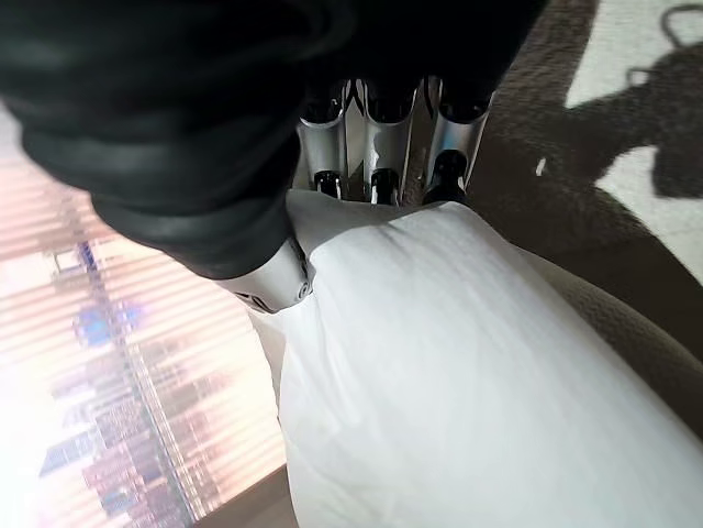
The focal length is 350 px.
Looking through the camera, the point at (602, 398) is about 0.083 m away.
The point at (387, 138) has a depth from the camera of 0.137 m.
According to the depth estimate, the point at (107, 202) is 0.074 m from the camera.
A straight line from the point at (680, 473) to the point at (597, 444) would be 0.018 m long.
